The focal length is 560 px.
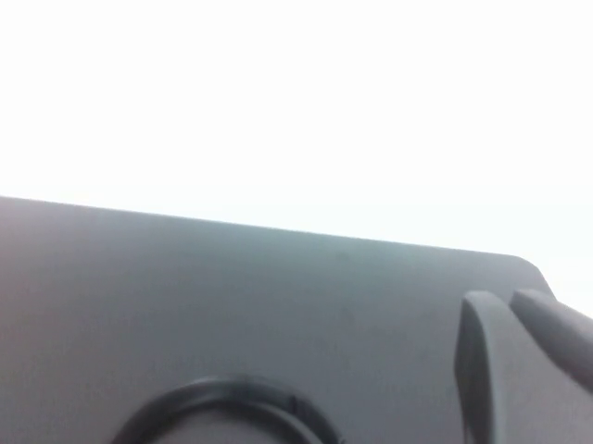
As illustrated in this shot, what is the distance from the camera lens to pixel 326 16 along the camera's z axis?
0.456 metres

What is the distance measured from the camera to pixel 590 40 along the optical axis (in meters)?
0.455

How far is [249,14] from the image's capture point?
0.458m
